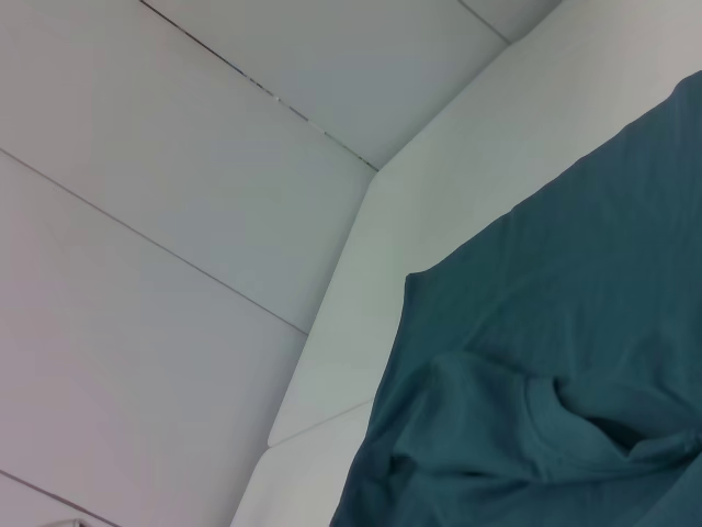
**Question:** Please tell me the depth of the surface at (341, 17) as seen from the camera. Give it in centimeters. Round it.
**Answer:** 112 cm.

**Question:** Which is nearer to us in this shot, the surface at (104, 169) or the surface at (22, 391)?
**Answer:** The surface at (22, 391).

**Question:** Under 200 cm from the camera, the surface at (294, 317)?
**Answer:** Yep.

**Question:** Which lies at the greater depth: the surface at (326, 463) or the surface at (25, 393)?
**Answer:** The surface at (25, 393).

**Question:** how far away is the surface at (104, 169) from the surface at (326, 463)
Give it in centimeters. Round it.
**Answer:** 61 cm.

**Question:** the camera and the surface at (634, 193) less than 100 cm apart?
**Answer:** Yep.

